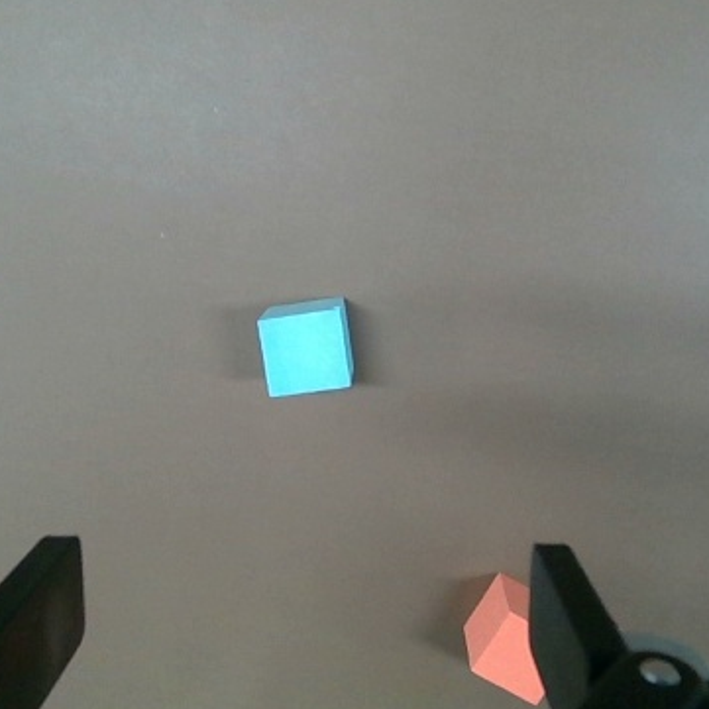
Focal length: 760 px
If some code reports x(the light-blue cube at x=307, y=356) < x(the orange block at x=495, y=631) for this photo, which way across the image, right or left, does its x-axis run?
right
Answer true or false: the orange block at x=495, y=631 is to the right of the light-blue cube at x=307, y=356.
true
